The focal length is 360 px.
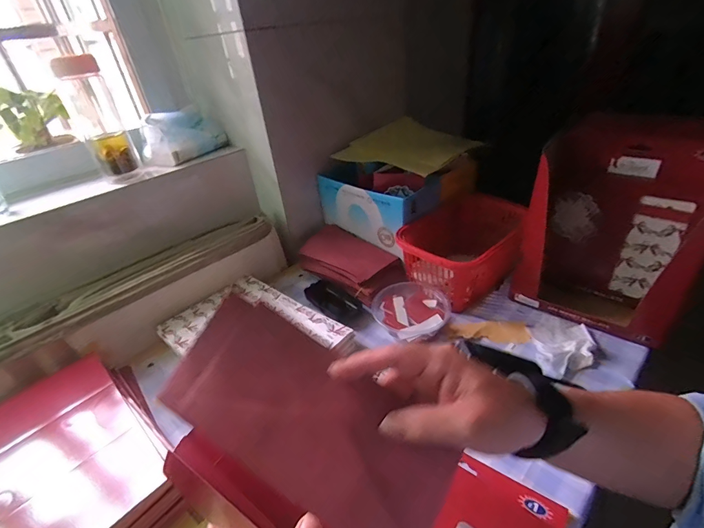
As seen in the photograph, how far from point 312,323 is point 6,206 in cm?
47.3

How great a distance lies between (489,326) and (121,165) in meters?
0.645

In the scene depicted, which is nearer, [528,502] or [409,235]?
[528,502]

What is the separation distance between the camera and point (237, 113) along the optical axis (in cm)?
65.0

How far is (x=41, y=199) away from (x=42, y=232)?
0.344 m

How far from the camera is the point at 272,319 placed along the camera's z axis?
0.255 m

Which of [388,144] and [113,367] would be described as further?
[388,144]

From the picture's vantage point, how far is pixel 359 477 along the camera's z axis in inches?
8.80

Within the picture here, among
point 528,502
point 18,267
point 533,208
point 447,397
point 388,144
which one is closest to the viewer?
point 447,397

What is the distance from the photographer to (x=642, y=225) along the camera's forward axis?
0.497 meters

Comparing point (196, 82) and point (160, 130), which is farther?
point (196, 82)

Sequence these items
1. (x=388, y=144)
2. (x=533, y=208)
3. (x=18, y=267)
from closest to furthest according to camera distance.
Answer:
(x=533, y=208)
(x=388, y=144)
(x=18, y=267)

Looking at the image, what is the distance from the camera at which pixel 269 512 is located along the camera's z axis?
0.817 feet

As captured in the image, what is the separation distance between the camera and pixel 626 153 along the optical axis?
1.644 ft

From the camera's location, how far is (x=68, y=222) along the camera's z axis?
84.2 cm

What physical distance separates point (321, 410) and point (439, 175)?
19.81 inches

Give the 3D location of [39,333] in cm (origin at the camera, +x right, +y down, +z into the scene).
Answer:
(-42.0, 9.3, 48.4)

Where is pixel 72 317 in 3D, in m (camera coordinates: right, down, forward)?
(-0.386, 0.075, 0.497)

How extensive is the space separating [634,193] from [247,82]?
0.601 meters

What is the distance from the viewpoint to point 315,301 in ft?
2.020

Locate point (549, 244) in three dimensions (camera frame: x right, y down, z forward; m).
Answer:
(0.321, -0.031, 0.584)

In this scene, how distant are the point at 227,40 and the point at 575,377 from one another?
703mm

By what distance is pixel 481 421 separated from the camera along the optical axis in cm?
22.3
